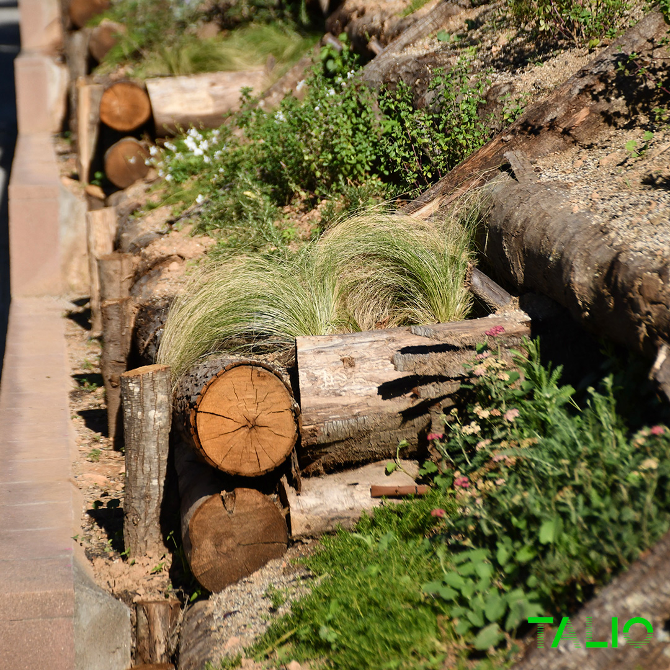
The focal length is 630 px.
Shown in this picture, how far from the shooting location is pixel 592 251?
274cm

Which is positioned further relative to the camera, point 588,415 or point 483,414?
point 483,414

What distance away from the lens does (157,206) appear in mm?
6555

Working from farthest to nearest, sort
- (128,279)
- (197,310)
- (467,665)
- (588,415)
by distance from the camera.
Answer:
1. (128,279)
2. (197,310)
3. (588,415)
4. (467,665)

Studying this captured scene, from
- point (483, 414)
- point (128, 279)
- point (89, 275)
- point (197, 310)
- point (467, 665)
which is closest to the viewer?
point (467, 665)

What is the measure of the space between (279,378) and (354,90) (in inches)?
138

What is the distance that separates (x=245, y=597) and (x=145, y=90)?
647 cm

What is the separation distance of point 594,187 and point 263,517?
7.73 ft

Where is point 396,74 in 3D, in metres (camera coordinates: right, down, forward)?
(0.53, -2.28, 5.55)

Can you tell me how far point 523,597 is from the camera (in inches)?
76.5

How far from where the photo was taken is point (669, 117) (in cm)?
369

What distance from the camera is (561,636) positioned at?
1.75 metres

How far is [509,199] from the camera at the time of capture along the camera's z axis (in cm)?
355

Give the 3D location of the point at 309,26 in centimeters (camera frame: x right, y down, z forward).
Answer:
(-35, -415, 853)

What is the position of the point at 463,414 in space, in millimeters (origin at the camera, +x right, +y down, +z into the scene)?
(613, 377, 3021)

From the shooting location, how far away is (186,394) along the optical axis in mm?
3021

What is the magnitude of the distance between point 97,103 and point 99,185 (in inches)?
37.8

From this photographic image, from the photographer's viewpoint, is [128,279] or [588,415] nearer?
[588,415]

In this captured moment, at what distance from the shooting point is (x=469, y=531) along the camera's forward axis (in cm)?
233

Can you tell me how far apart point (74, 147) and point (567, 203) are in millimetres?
7430

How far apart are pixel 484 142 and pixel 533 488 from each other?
3.10 metres

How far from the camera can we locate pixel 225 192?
18.8 ft

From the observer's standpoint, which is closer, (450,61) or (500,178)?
(500,178)
